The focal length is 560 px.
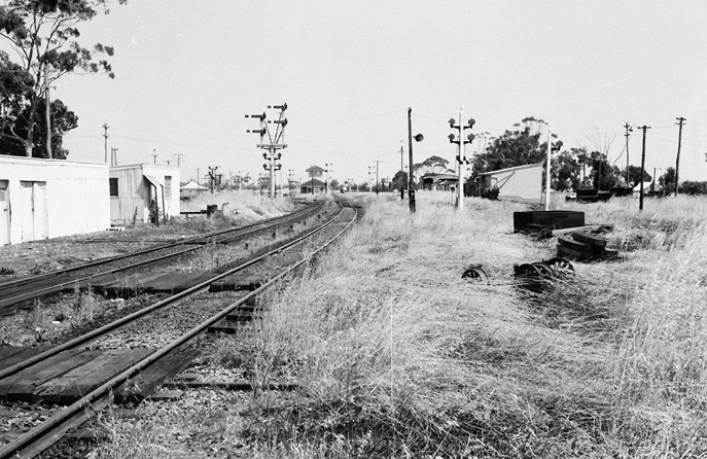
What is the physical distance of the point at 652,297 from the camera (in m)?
5.27

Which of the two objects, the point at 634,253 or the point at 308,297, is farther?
the point at 634,253

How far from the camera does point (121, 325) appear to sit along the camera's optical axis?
7159 millimetres

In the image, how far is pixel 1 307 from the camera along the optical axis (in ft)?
26.6

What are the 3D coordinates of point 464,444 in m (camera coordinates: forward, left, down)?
(3.33, -0.66, 1.28)

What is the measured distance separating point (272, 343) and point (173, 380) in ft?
3.21

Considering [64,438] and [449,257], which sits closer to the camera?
[64,438]

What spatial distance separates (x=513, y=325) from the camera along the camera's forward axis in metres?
5.59

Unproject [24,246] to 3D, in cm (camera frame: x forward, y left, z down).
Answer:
(1738, 1035, 54)

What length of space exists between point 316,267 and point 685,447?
8.19 meters

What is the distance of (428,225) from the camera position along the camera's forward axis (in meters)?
19.9

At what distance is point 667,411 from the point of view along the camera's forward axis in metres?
3.51

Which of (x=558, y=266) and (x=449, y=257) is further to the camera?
(x=449, y=257)

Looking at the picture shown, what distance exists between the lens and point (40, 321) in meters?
7.43

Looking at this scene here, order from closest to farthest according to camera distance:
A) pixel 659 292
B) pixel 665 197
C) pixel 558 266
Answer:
1. pixel 659 292
2. pixel 558 266
3. pixel 665 197

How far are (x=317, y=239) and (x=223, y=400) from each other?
15125 millimetres

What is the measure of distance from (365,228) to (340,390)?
1611 cm

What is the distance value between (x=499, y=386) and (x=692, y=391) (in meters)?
1.28

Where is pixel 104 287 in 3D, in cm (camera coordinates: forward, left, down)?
(975, 438, 102)

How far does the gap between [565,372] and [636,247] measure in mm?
9563

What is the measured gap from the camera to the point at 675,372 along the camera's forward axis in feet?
13.4

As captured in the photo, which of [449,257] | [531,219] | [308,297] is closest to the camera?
[308,297]

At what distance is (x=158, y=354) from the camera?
18.4 ft
